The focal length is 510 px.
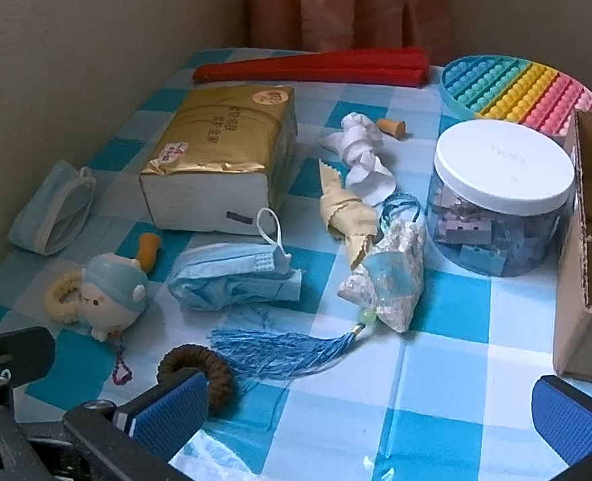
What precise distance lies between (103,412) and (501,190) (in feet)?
0.854

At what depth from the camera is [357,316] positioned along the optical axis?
0.309 m

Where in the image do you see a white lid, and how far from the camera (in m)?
(501,195), 0.284 m

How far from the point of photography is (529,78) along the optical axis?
1.752ft

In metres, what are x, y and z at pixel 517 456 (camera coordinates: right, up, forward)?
(0.113, -0.114, 0.229)

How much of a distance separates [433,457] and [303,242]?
178mm

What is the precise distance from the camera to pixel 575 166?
12.36 inches

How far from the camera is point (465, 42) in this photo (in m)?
1.149

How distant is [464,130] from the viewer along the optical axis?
33.5cm

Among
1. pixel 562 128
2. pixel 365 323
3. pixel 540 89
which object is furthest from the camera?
pixel 540 89

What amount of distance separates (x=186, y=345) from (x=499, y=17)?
113.7 centimetres

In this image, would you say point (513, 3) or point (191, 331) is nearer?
point (191, 331)

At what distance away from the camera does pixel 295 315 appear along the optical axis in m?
0.312

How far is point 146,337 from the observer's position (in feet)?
1.005

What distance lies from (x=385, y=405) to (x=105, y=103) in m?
0.401

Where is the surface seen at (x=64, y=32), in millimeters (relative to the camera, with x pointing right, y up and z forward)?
(-213, 184, 392)

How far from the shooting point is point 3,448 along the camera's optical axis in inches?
3.04

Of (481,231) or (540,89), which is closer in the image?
(481,231)
